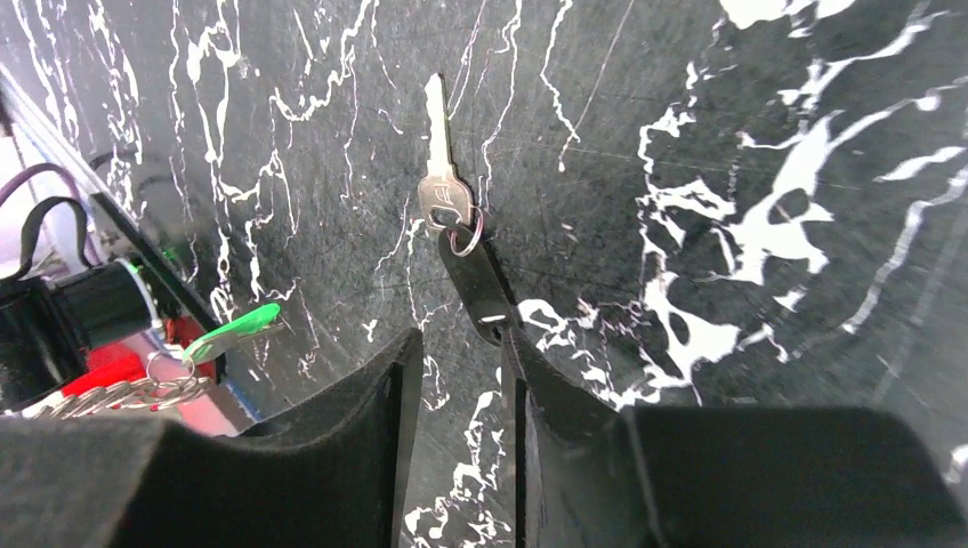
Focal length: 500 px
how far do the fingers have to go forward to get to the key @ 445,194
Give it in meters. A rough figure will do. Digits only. 0.05
